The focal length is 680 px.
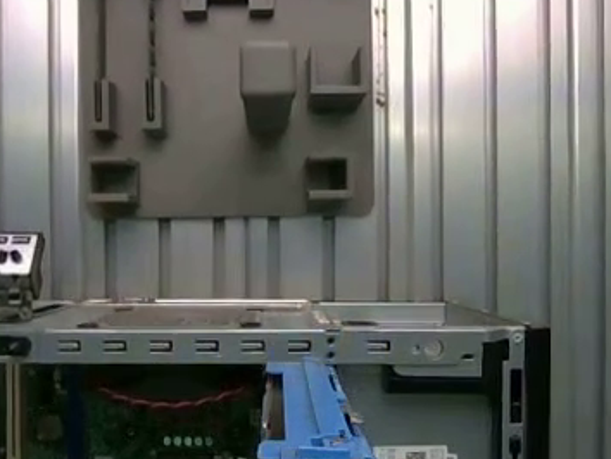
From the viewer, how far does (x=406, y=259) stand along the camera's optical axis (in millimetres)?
506

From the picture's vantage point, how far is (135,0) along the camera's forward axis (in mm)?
489

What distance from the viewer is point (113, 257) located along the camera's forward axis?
494 mm

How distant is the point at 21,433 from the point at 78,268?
0.123 meters

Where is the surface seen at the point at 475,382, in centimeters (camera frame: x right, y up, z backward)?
(8.4, -7.6, -33.9)

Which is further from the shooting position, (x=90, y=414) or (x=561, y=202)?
(x=561, y=202)

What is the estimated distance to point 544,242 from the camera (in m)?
0.511

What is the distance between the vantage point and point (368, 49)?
501 mm

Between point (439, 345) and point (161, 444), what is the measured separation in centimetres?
23.9

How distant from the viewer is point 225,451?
47.1 centimetres

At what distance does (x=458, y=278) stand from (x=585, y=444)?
15.7cm

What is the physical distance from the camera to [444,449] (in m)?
0.340

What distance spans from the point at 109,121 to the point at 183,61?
0.070 meters

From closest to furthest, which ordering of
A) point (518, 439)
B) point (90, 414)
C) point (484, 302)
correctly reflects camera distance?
point (518, 439), point (90, 414), point (484, 302)

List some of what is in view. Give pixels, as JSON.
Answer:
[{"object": "grey fixture plate", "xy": [233, 61]}]

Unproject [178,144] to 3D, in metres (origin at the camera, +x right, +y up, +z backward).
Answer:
(-0.091, 0.061, -0.490)

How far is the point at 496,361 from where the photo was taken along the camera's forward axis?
33.5 cm

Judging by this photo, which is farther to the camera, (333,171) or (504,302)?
(504,302)
